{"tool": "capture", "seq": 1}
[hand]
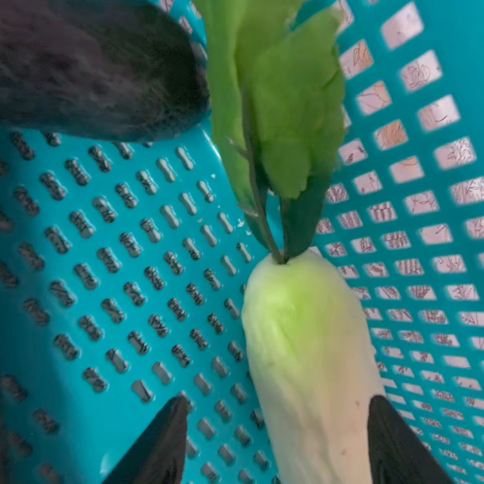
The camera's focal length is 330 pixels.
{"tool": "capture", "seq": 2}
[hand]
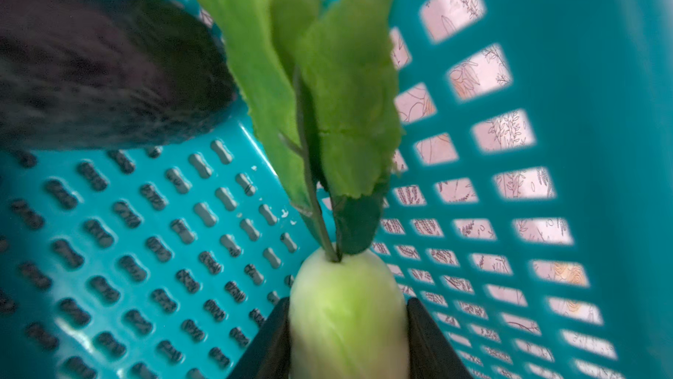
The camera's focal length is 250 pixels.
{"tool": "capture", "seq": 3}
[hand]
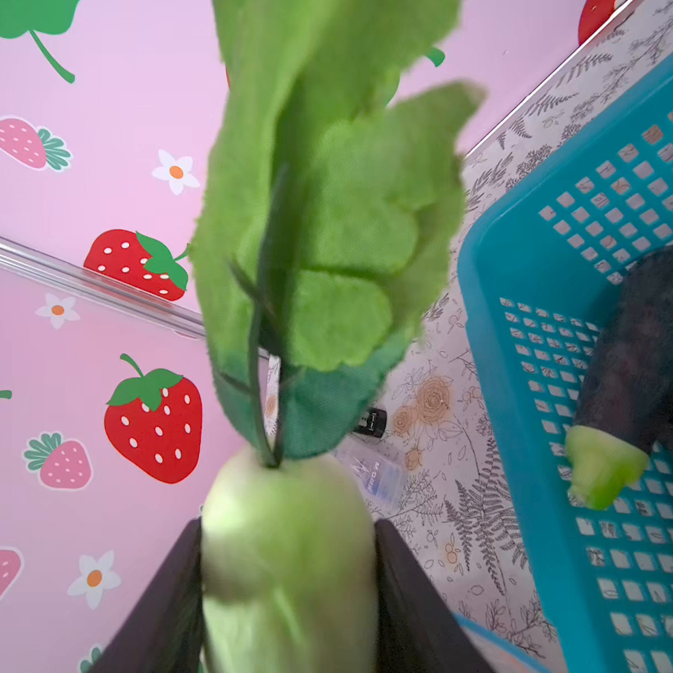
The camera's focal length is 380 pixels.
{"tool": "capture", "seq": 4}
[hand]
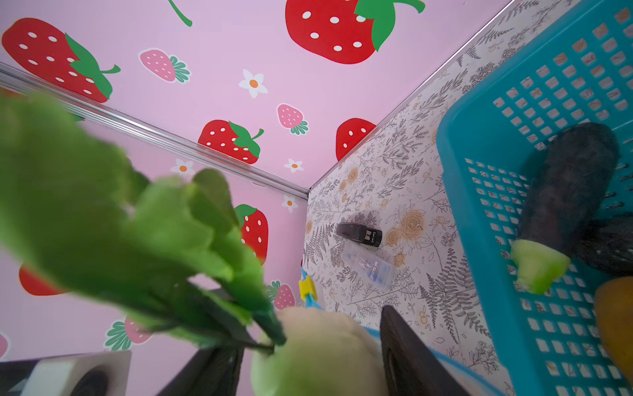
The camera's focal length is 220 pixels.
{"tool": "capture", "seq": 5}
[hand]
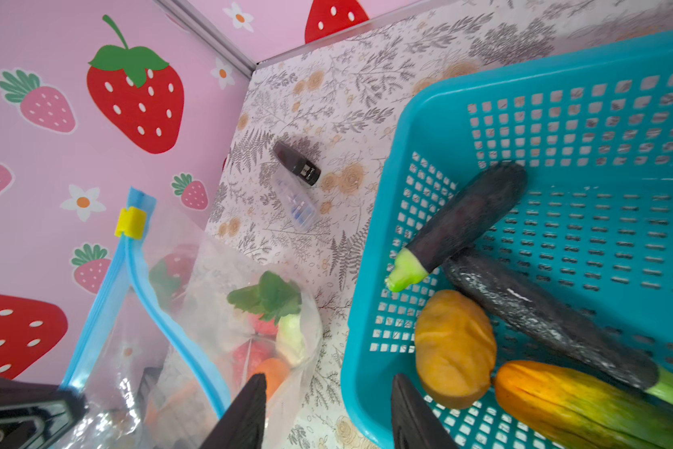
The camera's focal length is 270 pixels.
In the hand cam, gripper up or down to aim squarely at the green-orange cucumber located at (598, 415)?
down
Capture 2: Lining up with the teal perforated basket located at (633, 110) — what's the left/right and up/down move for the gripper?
right 37 mm, up 80 mm
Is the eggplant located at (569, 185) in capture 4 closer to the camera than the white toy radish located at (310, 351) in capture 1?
no
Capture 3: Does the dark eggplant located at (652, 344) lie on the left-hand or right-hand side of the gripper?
right
